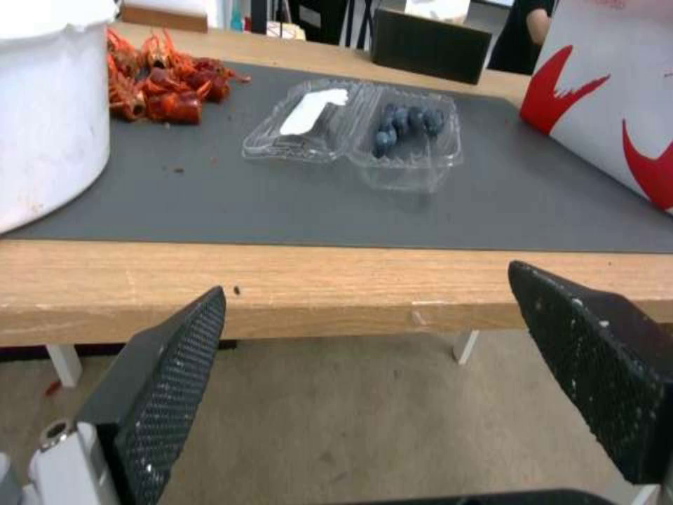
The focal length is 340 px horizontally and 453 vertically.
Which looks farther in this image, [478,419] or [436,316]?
[478,419]

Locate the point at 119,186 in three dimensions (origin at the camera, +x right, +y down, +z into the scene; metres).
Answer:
(-0.169, -0.042, 0.264)

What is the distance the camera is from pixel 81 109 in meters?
0.226

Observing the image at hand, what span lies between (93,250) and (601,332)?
25.7 centimetres

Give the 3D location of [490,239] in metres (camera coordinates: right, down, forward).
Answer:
(0.134, -0.012, 0.296)

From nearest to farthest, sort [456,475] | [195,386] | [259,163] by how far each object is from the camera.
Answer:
[195,386] < [259,163] < [456,475]

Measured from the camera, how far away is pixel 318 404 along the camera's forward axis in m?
1.047

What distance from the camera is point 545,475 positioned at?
1.020 metres

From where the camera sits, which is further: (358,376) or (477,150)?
(358,376)

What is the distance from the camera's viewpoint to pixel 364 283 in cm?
23.4

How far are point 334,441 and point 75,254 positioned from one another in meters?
0.879

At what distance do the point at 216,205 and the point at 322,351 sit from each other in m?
0.958

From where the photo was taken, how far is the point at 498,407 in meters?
1.155

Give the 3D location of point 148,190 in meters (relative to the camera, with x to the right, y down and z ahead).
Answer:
(-0.147, -0.040, 0.266)

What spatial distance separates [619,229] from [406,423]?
0.818 m

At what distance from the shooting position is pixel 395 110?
1.404 ft

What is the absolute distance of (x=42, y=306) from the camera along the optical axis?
0.597 feet

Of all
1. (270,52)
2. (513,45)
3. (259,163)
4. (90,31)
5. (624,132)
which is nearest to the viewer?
(90,31)

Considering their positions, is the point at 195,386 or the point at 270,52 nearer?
the point at 195,386

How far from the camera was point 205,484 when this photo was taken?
85.4cm

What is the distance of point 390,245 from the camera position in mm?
267

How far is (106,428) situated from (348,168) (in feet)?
0.977

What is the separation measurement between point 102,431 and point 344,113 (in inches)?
13.05
